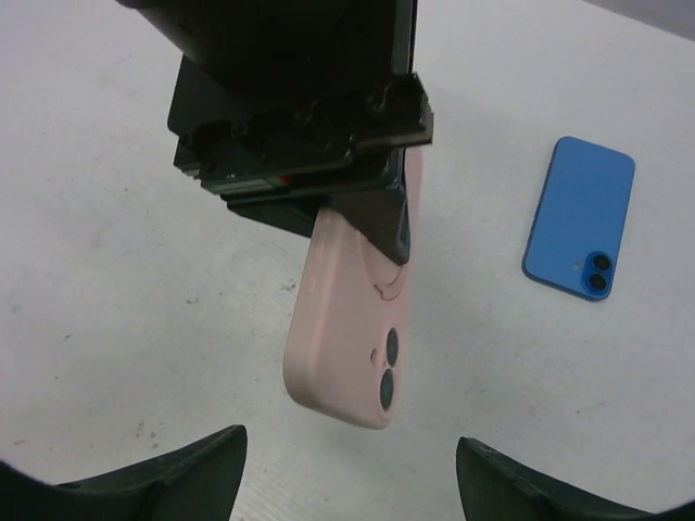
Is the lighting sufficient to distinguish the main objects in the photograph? Yes, the lighting is sufficient to distinguish the main objects clearly.
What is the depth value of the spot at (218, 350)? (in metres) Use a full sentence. Relative to the camera, the spot at (218, 350) sits at a depth of 0.315 metres.
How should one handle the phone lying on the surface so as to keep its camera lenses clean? It should be held by its edges, without touching the lenses.
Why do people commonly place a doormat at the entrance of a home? A doormat allows people to wipe dirt and moisture from their shoes before entering.
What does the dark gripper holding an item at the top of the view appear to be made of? It appears to be made of black plastic or coated metal.
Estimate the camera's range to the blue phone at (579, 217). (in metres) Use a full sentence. Along the camera's viewing axis, the blue phone at (579, 217) is 0.330 metres out.
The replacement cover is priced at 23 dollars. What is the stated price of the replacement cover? The replacement cover is priced at 23 dollars.
